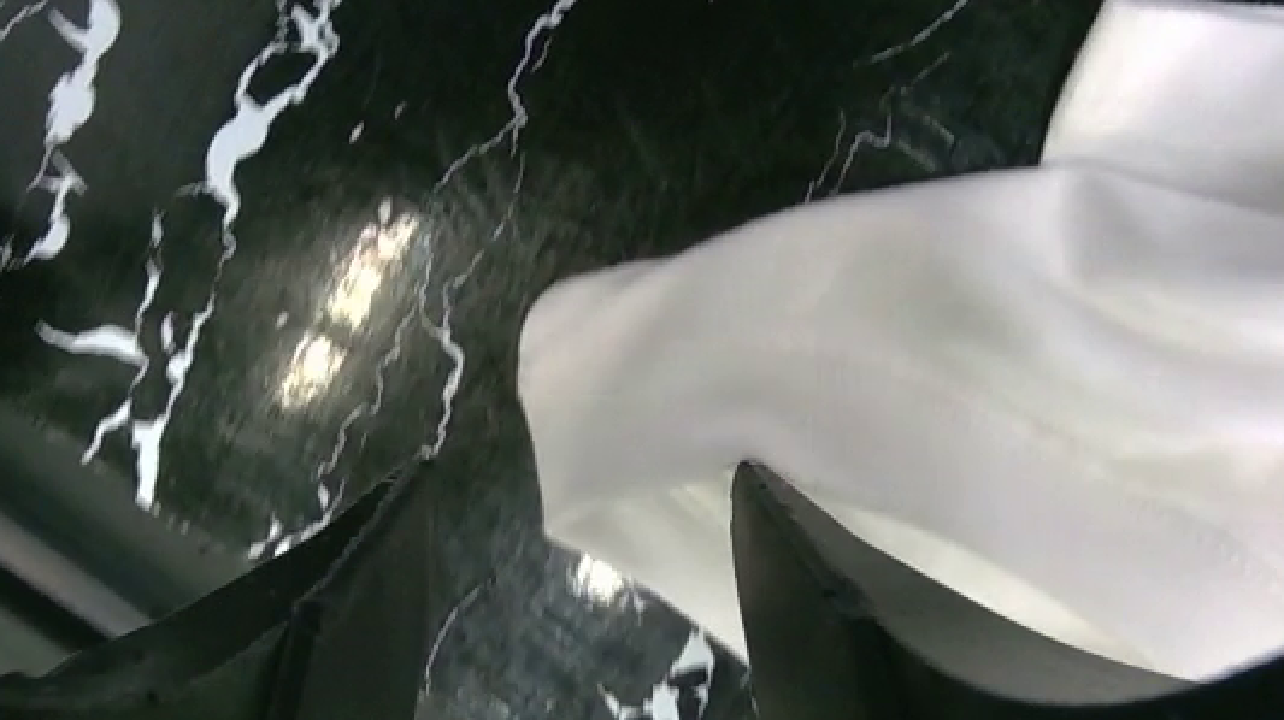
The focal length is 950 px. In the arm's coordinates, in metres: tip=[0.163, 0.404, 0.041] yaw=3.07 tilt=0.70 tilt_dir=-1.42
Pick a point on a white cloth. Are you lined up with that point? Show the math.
White cloth: pixel (1061, 379)
Where the gripper would land if lowered straight down: (598, 462)
Error right in the picture ≈ 0.076 m
Error up in the picture ≈ 0.015 m
Picture right, in the arm's axes = (cos(yaw), sin(yaw)) = (cos(3.07), sin(3.07)) = (-0.997, 0.072)
Picture up, in the arm's axes = (-sin(yaw), cos(yaw)) = (-0.072, -0.997)
Move = error right * picture right + error up * picture up = 0.076 * (-0.997, 0.072) + 0.015 * (-0.072, -0.997) = (-0.077, -0.009) m
Target = tip + move = (0.163, 0.404) + (-0.077, -0.009) = (0.086, 0.395) m
Length of the move = sqrt((-0.077)^2 + (-0.009)^2) = 0.078 m
Lined up (within 0.02 m)? 0.078 >= 0.02, so no
